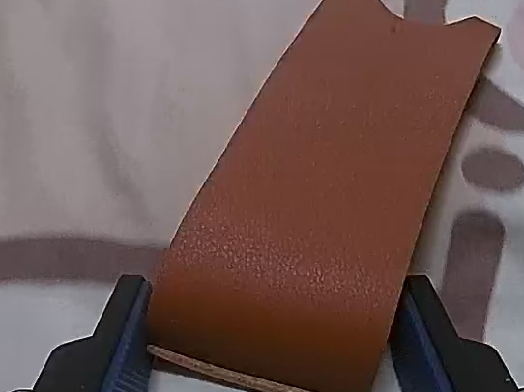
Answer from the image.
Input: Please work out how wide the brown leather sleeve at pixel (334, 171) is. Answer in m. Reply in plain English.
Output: The real width of the brown leather sleeve at pixel (334, 171) is roughly 0.043 metres.
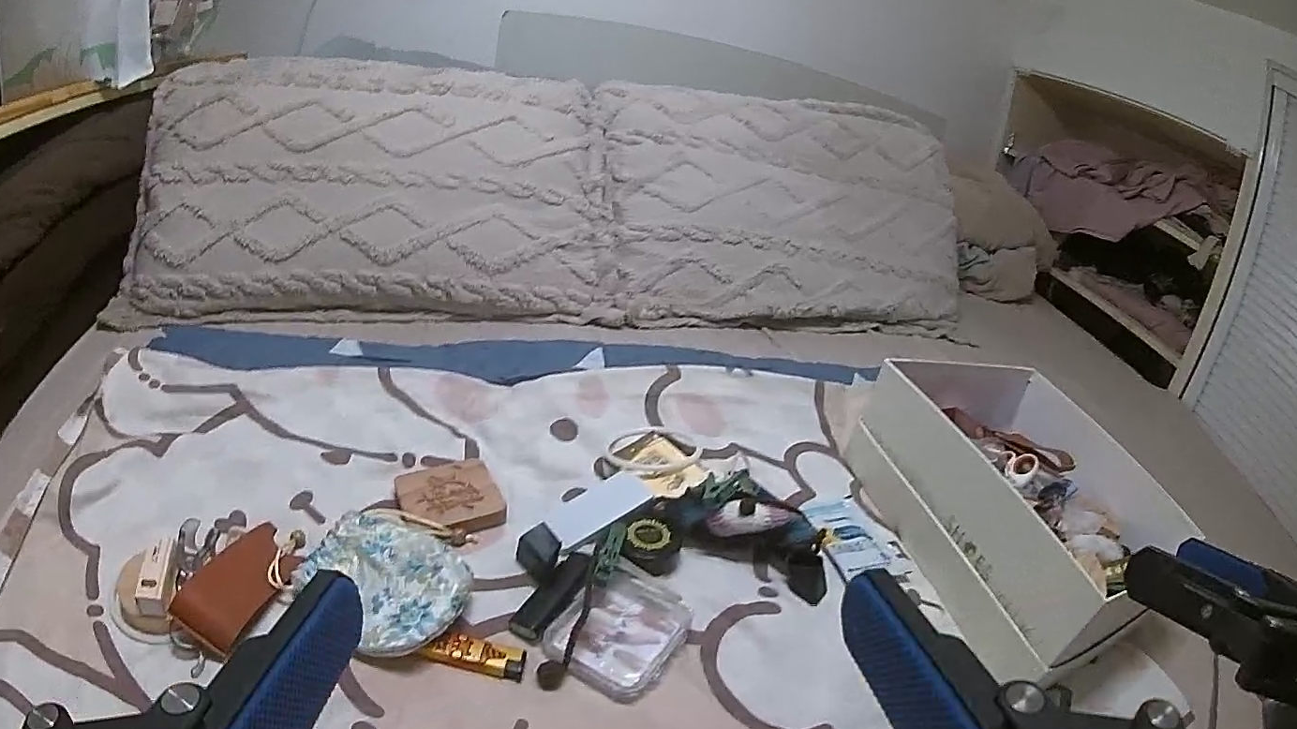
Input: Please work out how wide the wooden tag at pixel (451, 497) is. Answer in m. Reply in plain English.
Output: The real width of the wooden tag at pixel (451, 497) is roughly 0.076 metres.
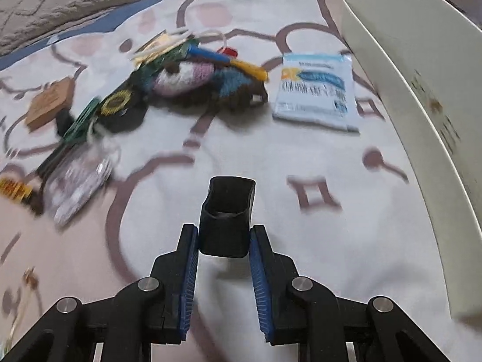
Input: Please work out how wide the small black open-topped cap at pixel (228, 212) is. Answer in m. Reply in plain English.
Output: The real width of the small black open-topped cap at pixel (228, 212) is roughly 0.021 metres.
